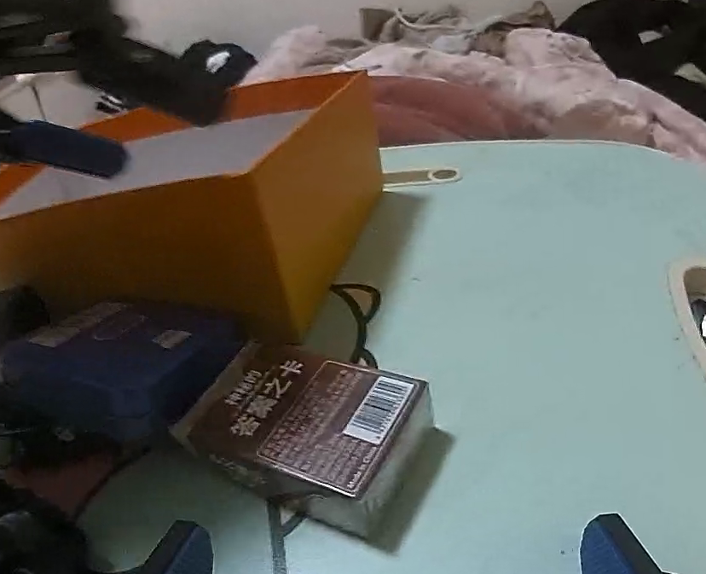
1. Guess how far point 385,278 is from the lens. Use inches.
8.4 in.
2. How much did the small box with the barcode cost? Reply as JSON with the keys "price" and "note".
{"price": null, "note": "The photo doesn't show what it cost, so I can't tell."}
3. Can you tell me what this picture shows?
An open orange box, a dark blue case and a small brown box with a barcode sit on a pale green tabletop, with rumpled fabric behind them.
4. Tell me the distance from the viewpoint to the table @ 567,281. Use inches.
7.5 in.
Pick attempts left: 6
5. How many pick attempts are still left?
6 pick attempts
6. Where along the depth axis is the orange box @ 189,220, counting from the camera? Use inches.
6.5 in.
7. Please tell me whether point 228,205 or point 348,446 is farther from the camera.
Point 228,205.
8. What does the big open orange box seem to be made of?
It seems to be made of stiff cardboard.
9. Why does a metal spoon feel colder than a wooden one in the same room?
Metal conducts heat away from your hand faster than wood does.
